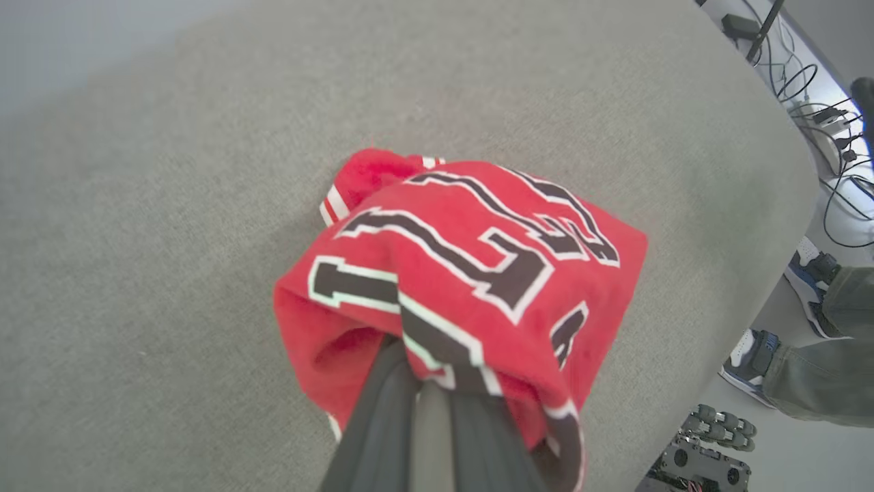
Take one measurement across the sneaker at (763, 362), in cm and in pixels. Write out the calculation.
Real span ≈ 12.6 cm
Opposite edges: (745, 392), (778, 339)
Span in the image = √((778 - 745)² + (392 - 339)²) = 62 px
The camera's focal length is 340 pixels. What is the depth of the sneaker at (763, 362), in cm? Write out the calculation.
Distance from the camera = focal length × real span / span in the image = 340 × 12.6 / 62 = 69.1 cm
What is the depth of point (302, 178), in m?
0.218
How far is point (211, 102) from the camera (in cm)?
22.3
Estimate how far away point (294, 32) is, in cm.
25.2
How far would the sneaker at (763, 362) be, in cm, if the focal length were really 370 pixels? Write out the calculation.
Distance from the camera = focal length × real span / span in the image = 370 × 12.6 / 62 = 75.2 cm
